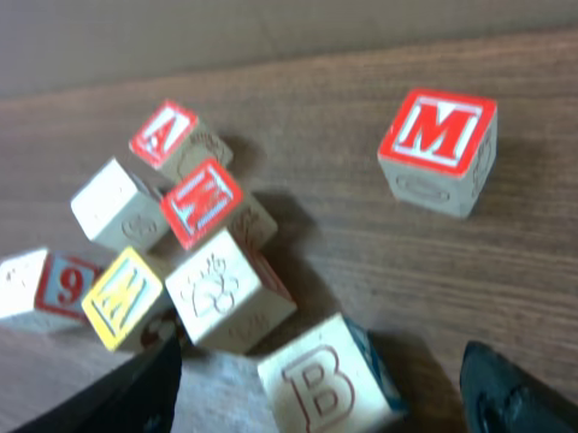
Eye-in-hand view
What's the depth of pixel (x=169, y=77) in this frame (centimetres)? Answer: 25.8 centimetres
Please tell me the depth of pixel (x=518, y=42) as seen from the camera. (in centimetres) Answer: 15.7 centimetres
Who's farther from the camera here, pixel (x=375, y=250) or pixel (x=136, y=211)? Answer: pixel (x=136, y=211)
How far back from the lens is pixel (x=9, y=76) (centimetres)? Answer: 32.2 centimetres
Distance from pixel (x=375, y=250) to pixel (x=169, y=77) (centimetres)? Answer: 18.7 centimetres
Between pixel (x=424, y=51) and pixel (x=16, y=135), what's closest to the camera? Answer: pixel (x=424, y=51)
Pixel (x=136, y=211) and pixel (x=16, y=135): distance (centimetres)? Answer: 19.9 centimetres
